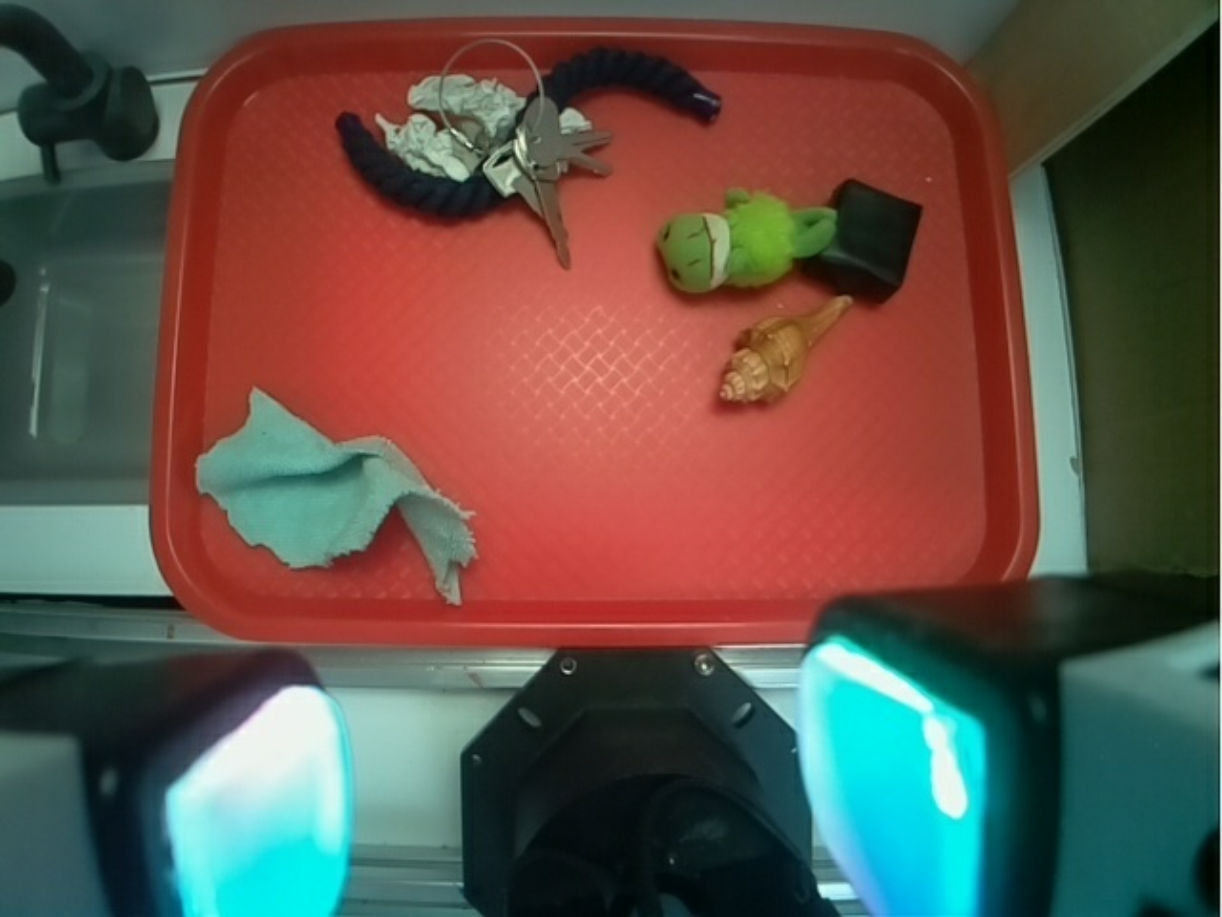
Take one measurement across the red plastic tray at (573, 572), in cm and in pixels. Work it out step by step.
Physical size: about 41.1 cm
Edge pixels: (161, 333), (1022, 333)
Size in the image = 1022 - 161 = 861 px
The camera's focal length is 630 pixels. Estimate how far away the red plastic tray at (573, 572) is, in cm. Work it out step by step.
Distance from the camera = focal length * physical size / size in the image = 630 * 41.1 / 861 = 30.1 cm
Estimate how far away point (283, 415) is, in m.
0.283
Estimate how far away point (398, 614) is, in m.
0.281
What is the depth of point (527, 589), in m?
0.290
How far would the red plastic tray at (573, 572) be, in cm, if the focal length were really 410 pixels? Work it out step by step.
Distance from the camera = focal length * physical size / size in the image = 410 * 41.1 / 861 = 19.6 cm
